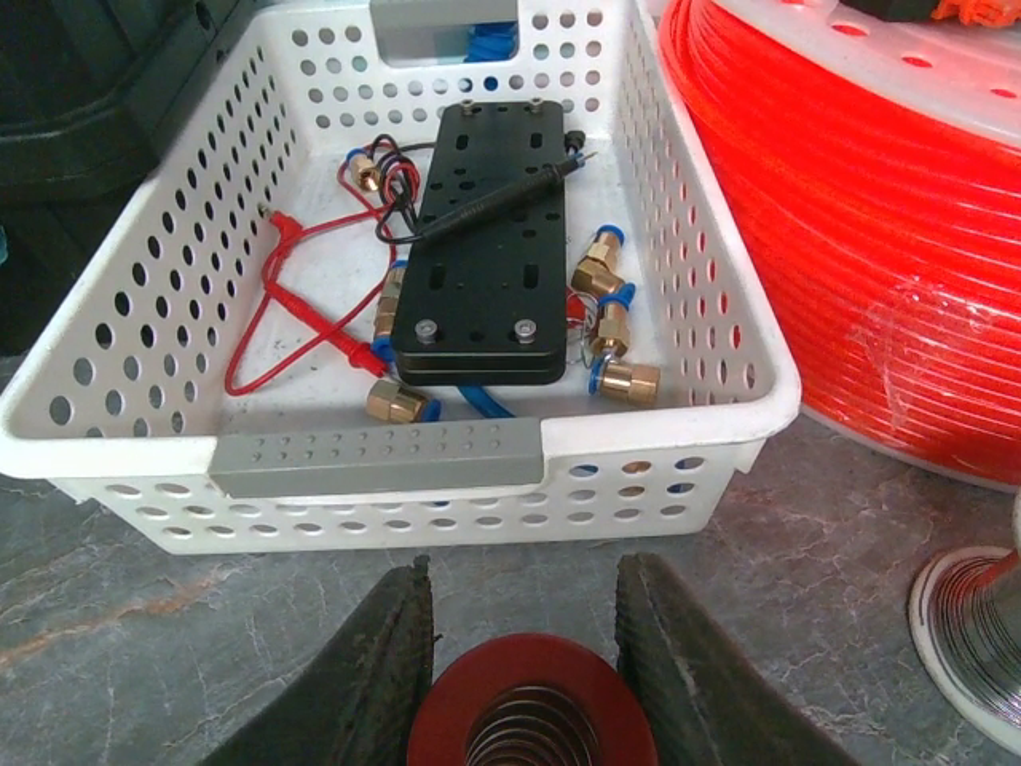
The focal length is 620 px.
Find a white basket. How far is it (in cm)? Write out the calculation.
Pixel: (125, 367)
Endpoints: (77, 284), (750, 262)
Apparent span = √((750 - 77)² + (284 - 262)²) = 673 px
True span ≈ 20.2 cm
Depth = focal length × true span / apparent span = 620 × 20.2 / 673 = 18.6 cm
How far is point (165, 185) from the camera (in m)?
0.229
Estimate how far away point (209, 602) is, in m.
0.208
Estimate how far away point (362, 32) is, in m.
0.332
